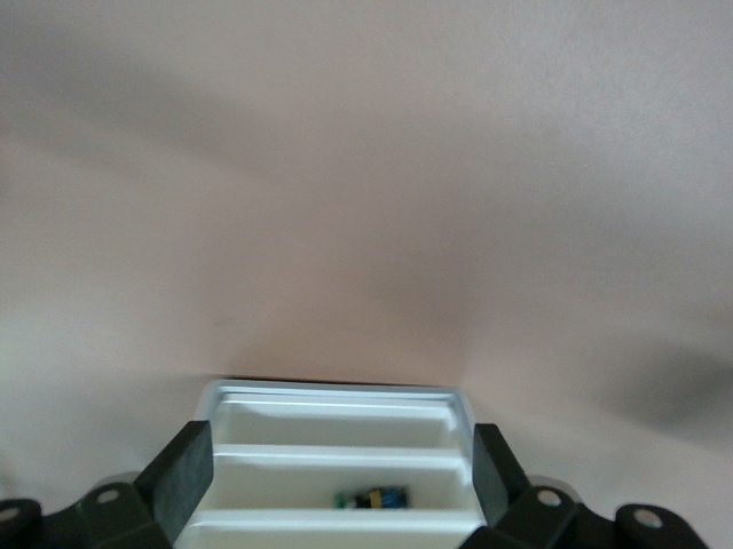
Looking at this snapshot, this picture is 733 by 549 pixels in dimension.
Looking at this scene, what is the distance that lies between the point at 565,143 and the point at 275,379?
1.238ft

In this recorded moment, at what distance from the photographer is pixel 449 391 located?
51.1cm

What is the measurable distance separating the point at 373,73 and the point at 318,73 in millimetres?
41

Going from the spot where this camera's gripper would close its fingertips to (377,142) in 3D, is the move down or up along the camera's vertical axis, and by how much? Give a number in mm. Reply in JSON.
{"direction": "up", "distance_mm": 174}

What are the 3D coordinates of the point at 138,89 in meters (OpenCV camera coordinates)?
(-0.176, -0.144, 0.334)

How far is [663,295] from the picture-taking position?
1.505 feet

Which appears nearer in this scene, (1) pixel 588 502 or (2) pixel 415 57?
(2) pixel 415 57

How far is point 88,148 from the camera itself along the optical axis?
1.166ft

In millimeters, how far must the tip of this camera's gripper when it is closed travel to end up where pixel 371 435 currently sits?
384

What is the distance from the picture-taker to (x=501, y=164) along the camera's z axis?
0.38 metres

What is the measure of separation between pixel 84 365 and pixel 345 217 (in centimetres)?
33.6

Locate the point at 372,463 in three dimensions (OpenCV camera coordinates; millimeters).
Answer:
(3, 186, 445)

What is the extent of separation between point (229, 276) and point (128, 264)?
0.09 metres

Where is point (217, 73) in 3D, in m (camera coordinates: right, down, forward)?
(-0.115, -0.154, 0.330)

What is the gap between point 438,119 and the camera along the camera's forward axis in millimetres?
354

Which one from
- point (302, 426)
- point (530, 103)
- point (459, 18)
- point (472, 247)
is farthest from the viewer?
point (302, 426)

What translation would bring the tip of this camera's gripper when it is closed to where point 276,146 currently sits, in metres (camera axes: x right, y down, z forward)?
(-0.066, -0.170, 0.197)

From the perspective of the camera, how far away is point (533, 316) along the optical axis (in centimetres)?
46.7

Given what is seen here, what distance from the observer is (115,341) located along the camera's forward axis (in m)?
0.46

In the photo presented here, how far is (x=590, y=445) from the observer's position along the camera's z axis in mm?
591

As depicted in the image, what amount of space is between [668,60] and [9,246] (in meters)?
0.57

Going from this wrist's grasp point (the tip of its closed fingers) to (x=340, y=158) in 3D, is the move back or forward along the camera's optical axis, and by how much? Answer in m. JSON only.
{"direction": "forward", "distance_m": 0.204}

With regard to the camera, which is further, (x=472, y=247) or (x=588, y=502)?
(x=588, y=502)

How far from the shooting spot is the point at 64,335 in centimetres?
45.6

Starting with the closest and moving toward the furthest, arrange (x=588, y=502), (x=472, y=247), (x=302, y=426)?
1. (x=472, y=247)
2. (x=302, y=426)
3. (x=588, y=502)

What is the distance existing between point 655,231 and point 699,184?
5.2 centimetres
